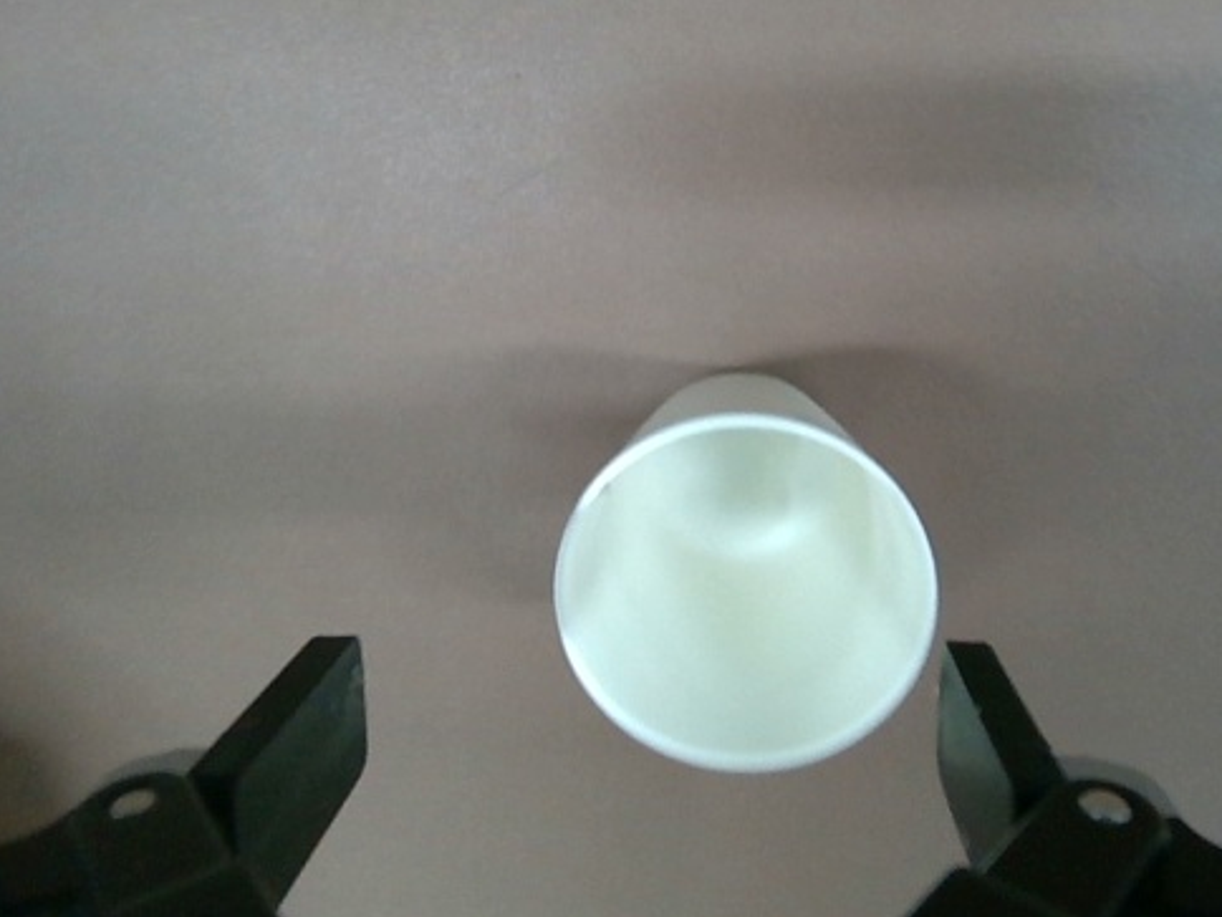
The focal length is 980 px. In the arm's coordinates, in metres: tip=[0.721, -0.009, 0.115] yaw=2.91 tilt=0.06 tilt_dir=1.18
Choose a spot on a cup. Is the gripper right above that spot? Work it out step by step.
Cup: at (700, 551)
Going straight down, the gripper lands at: (679, 489)
Gap right in the image ≈ 0.006 m
Gap up in the image ≈ -0.017 m
Image right, in the arm's axes = (cos(yaw), sin(yaw)) = (cos(2.91), sin(2.91)) = (-0.973, 0.230)
Image up, in the arm's axes = (-sin(yaw), cos(yaw)) = (-0.230, -0.973)
Move = gap right × image right + gap up × image up = 0.006 × (-0.973, 0.230) + (-0.017) × (-0.230, -0.973) = (-0.002, 0.018) m
Target = tip + move = (0.721, -0.009) + (-0.002, 0.018) = (0.719, 0.009) m
Distance to move = √((-0.002)² + 0.018²) = 0.018 m
Lined up (within 0.02 m)? 0.018 < 0.02, so yes
